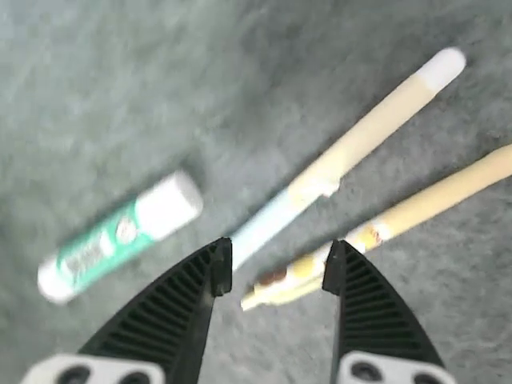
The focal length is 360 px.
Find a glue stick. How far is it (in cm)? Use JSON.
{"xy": [166, 207], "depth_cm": 15.5}
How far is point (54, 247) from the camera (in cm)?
19.3
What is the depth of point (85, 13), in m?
0.14
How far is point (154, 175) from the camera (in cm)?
16.8
